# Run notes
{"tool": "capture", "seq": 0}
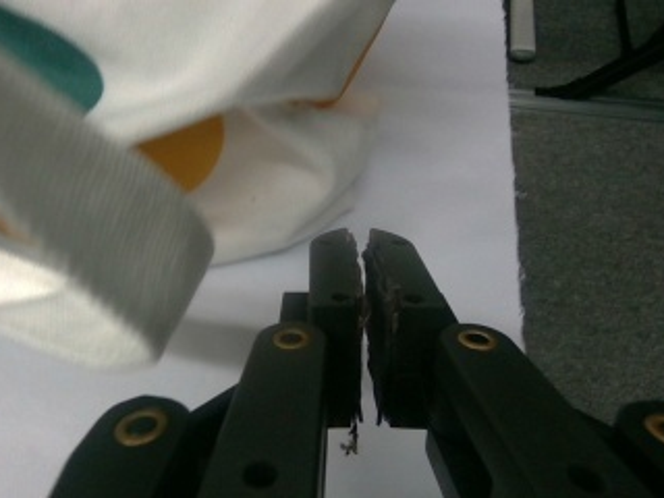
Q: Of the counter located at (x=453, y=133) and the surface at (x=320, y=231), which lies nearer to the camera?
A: The surface at (x=320, y=231).
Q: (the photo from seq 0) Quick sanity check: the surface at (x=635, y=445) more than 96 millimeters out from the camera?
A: No.
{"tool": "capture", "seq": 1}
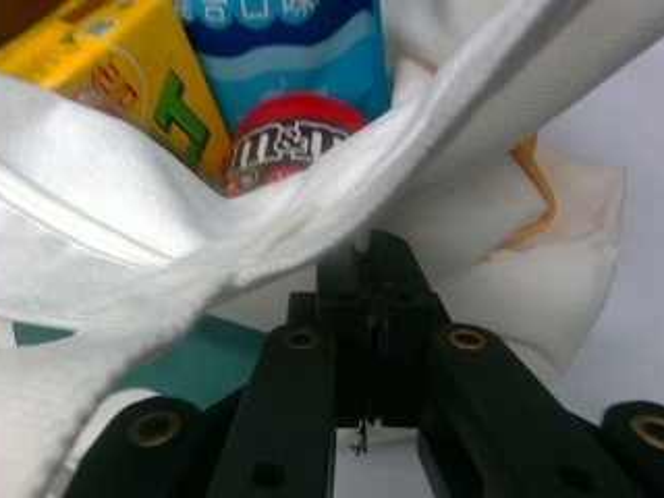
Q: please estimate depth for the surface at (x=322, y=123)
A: 166 millimeters.
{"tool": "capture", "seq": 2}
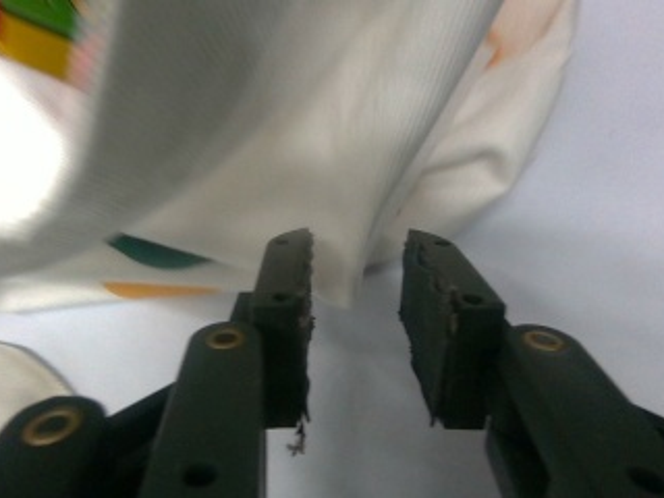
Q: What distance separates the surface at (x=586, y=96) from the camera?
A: 165 millimeters.
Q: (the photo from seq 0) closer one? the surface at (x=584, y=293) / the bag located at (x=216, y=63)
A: The bag located at (x=216, y=63).
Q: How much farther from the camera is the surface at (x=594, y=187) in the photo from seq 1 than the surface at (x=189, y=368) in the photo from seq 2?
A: 138 millimeters.
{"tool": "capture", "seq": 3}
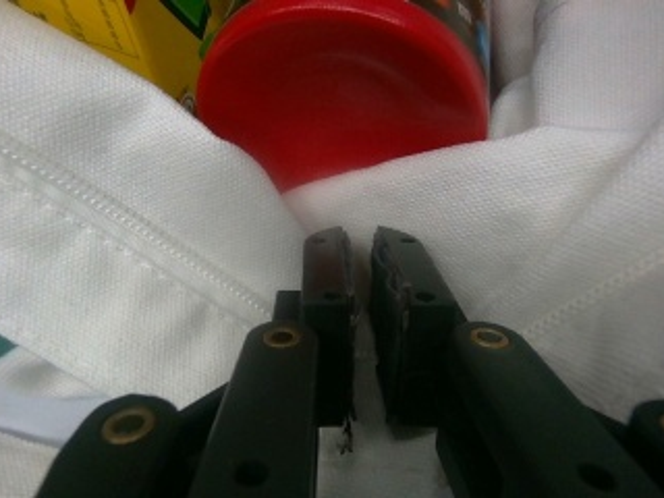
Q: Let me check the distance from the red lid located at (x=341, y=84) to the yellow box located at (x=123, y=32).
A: 52 millimeters.
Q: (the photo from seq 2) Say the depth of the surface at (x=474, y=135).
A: 147 millimeters.
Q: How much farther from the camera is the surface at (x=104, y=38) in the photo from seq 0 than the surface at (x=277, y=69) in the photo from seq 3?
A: 28 millimeters.
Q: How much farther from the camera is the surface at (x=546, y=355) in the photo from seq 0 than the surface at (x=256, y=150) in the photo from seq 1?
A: 658 millimeters.
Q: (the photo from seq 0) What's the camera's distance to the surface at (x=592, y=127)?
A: 1158 millimeters.
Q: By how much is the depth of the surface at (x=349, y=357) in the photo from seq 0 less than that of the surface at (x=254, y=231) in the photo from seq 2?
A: 41 millimeters.
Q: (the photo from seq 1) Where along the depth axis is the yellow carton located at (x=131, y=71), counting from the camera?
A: 139 millimeters.
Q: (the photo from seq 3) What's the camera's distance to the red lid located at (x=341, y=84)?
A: 93 millimeters.
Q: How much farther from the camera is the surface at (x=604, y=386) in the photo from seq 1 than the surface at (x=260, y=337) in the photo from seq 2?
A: 89 millimeters.
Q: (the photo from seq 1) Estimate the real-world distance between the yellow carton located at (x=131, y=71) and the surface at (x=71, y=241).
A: 62 millimeters.
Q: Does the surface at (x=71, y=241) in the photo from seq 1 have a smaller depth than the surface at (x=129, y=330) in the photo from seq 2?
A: Yes.
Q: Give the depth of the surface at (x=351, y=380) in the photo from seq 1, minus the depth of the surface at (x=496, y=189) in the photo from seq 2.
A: -69 millimeters.
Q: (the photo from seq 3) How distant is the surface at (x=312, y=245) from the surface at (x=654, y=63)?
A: 78 millimeters.
